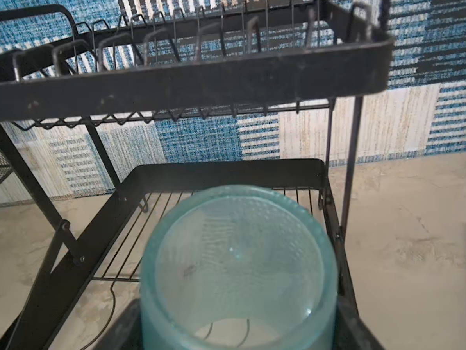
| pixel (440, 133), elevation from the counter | 0.8 inches. |
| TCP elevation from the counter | 7.1 inches. |
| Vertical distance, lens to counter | 10.8 inches. |
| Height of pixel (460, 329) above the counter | 0.0 inches. |
